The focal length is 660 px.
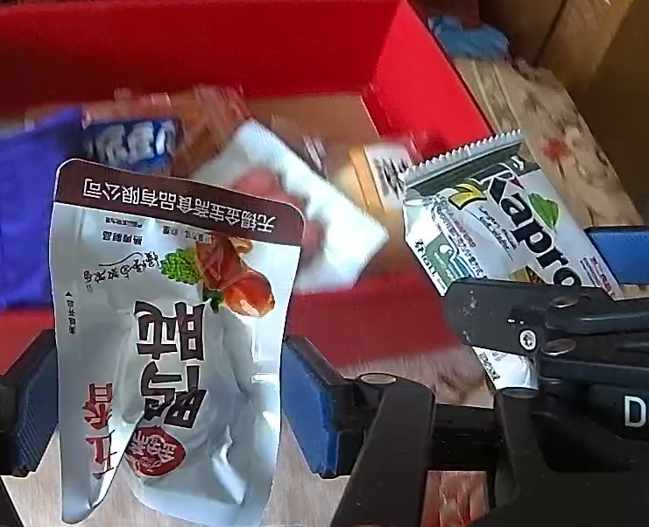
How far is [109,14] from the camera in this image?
302 millimetres

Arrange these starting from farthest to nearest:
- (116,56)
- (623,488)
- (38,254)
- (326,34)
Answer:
(326,34) → (116,56) → (38,254) → (623,488)

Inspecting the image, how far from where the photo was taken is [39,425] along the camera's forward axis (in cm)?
11.1

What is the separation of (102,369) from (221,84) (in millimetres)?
255

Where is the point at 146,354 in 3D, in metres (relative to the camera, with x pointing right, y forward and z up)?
(-0.039, 0.142, -0.021)

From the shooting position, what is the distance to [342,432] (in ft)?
0.362

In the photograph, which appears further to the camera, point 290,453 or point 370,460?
point 290,453

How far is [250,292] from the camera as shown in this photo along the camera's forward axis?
15.8 cm

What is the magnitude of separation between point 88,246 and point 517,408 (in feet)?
0.324

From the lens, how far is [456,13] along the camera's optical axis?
1.800 ft

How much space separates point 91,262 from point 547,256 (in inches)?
5.18

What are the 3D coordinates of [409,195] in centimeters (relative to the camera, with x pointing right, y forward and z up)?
(2.5, 18.9, 1.9)

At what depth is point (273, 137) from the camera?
0.302 m

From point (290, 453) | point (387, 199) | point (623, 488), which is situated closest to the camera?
point (623, 488)

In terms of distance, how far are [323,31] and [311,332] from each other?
0.190 m

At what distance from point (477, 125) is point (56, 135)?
0.635 feet

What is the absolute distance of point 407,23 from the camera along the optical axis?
0.351 meters

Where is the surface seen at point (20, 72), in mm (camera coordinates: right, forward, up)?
(-158, 308, 101)

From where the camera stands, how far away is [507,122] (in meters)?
0.411

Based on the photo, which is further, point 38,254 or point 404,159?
point 404,159

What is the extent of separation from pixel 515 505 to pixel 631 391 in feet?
0.138

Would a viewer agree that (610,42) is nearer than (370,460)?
No

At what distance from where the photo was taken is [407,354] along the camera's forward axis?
298 mm
